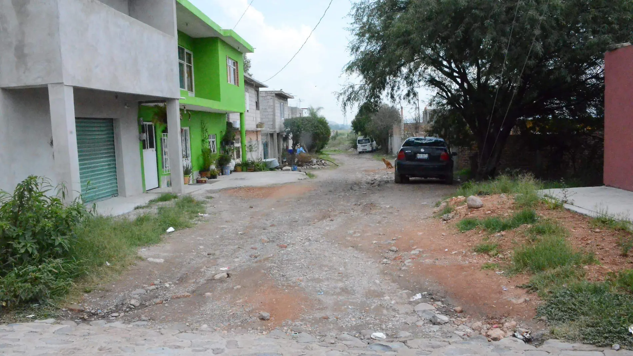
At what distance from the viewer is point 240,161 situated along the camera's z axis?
23422mm

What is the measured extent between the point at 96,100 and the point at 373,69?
8057 millimetres

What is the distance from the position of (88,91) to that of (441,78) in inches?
447

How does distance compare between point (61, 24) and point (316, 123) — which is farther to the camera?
point (316, 123)

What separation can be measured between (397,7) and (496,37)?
366 centimetres

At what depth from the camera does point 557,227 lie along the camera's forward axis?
6.50 meters

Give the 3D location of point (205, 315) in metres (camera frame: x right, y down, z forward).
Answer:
(-1.19, 1.47, 5.02)

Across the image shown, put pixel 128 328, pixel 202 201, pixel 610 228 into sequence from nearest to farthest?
pixel 128 328 → pixel 610 228 → pixel 202 201

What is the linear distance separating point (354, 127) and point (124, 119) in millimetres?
45088

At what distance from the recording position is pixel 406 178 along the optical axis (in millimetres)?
16234

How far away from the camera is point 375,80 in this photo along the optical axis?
1482cm

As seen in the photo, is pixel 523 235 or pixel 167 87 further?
pixel 167 87

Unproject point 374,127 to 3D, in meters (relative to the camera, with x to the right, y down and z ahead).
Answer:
(5.86, -5.09, 47.28)

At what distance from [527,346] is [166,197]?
32.5 ft

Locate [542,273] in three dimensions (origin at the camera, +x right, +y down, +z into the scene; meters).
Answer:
(2.56, 1.08, 5.30)

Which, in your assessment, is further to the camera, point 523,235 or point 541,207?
point 541,207

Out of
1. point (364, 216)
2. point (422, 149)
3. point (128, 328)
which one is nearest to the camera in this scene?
point (128, 328)

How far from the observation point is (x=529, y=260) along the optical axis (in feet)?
18.5

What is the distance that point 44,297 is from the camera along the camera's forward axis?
205 inches

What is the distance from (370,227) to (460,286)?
3.46 metres

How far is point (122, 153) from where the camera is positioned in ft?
41.2

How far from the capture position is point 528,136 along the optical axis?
1758cm

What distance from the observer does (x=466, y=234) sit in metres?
7.59
